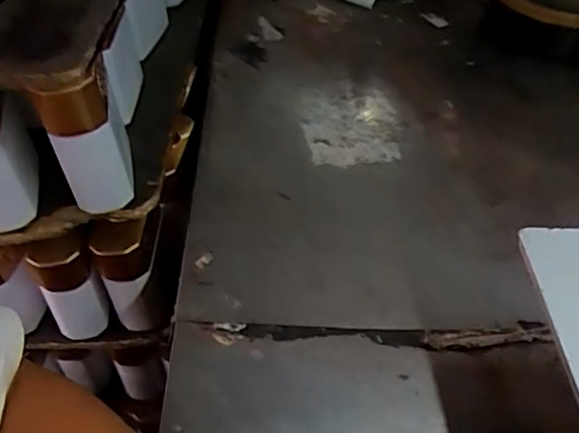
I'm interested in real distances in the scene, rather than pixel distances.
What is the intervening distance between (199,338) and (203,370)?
0.108ft

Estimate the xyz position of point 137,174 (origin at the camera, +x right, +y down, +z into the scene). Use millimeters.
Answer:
(-156, -43, 596)

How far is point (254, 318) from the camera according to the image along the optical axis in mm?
504

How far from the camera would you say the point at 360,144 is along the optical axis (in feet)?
2.27

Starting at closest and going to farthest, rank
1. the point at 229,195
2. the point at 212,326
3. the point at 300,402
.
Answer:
the point at 300,402 → the point at 212,326 → the point at 229,195

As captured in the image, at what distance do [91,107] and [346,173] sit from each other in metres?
0.28

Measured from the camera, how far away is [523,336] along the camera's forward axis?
49.8 cm

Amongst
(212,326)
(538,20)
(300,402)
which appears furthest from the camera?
(538,20)

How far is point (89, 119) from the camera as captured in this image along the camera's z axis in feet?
1.65

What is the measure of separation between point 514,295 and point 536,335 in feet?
0.12

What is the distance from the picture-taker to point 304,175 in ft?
2.13

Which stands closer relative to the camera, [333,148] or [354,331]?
[354,331]

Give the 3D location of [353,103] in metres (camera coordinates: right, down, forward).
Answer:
(0.084, -0.148, 0.763)

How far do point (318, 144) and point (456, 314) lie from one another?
27.3 cm

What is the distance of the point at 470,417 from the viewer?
1.491 feet

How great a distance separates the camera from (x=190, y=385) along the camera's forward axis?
1.480ft

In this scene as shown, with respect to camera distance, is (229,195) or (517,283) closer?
(517,283)

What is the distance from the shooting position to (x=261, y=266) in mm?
545

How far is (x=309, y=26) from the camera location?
0.90 metres

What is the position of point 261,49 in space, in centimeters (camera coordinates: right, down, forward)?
(-4.2, -25.1, 87.1)

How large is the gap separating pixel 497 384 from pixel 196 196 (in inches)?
13.49

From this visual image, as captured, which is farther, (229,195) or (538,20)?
(538,20)

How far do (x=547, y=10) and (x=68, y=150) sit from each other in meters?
0.64
